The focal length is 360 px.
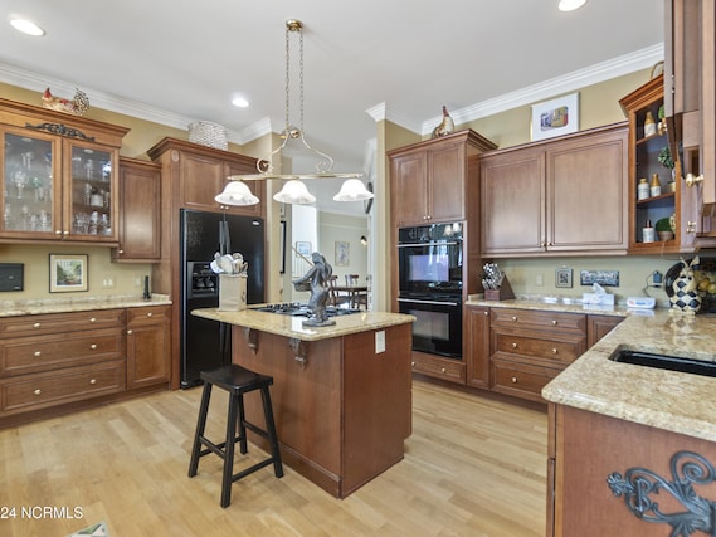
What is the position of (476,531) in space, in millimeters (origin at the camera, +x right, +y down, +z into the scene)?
(559, 1235, 1674)

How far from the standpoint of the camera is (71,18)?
2567 mm

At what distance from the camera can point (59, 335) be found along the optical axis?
3.09 m

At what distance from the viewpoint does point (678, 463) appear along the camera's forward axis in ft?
2.46

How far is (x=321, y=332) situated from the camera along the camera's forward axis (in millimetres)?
1789

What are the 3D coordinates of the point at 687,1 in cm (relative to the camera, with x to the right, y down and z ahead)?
(80, -65, 84)

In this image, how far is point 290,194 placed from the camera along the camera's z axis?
2.56m

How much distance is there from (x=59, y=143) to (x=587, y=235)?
15.0 ft

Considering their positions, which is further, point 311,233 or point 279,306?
point 311,233

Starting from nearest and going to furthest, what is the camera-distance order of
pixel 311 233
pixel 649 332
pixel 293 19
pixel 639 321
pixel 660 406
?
pixel 660 406 → pixel 649 332 → pixel 639 321 → pixel 293 19 → pixel 311 233

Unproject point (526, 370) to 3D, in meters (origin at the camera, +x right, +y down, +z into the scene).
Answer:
(1.44, 0.86, 3.00)

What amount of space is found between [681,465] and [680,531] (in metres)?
0.14

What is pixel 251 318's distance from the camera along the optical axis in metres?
2.26

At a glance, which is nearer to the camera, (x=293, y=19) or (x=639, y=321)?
(x=639, y=321)

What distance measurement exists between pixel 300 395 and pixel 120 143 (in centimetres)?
306

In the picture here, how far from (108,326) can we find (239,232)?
1484mm

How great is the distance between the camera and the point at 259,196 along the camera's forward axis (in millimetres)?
4374

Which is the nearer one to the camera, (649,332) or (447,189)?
(649,332)

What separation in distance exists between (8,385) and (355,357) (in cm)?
280

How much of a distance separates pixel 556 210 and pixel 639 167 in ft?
2.14

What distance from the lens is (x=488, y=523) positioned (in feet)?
5.64

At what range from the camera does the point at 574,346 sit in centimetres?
276

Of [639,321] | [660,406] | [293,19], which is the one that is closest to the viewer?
[660,406]
